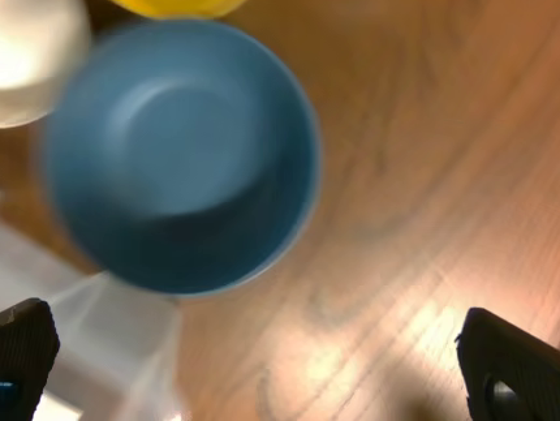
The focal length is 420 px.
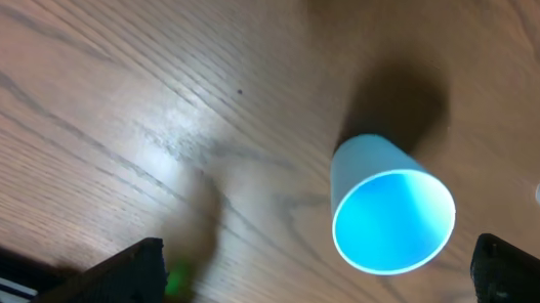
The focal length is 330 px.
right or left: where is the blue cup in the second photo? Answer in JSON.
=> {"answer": "right"}
